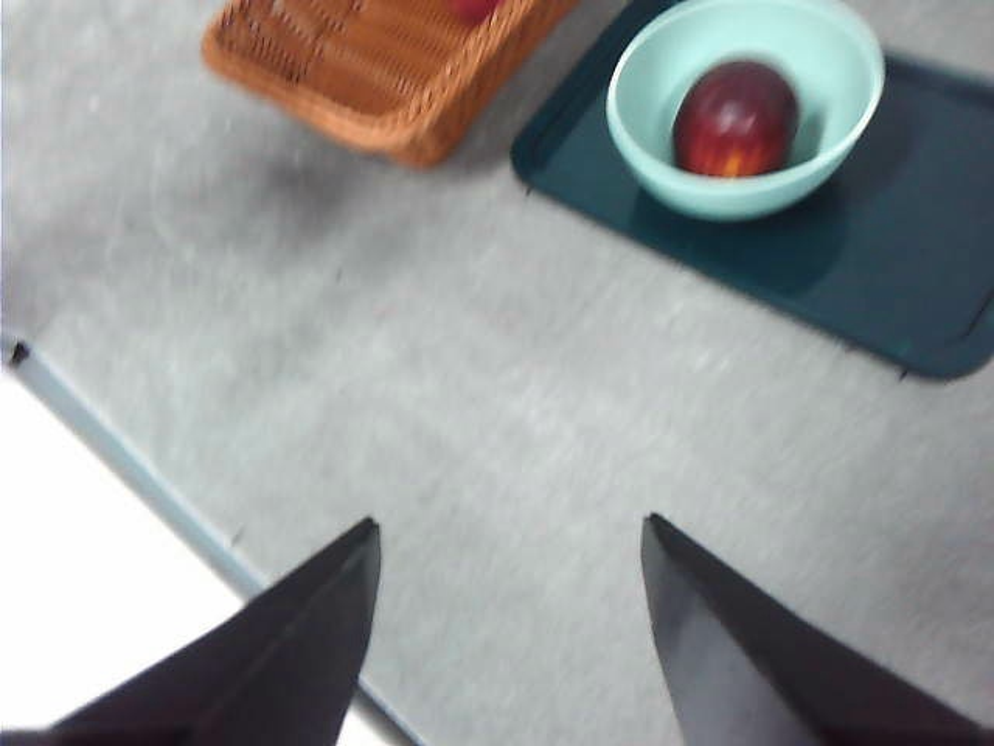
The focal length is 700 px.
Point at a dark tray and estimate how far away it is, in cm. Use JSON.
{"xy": [901, 264], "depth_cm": 32.7}
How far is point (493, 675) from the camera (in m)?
0.30
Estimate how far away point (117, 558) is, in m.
0.38
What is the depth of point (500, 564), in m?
0.32
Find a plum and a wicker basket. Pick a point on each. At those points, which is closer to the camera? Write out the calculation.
Plum: at (735, 117), depth ~ 31.9 cm
Wicker basket: at (375, 69), depth ~ 47.1 cm
Compare the depths: 31.9 < 47.1
Closer to the camera: plum
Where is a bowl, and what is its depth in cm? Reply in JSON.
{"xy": [744, 177], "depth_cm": 32.8}
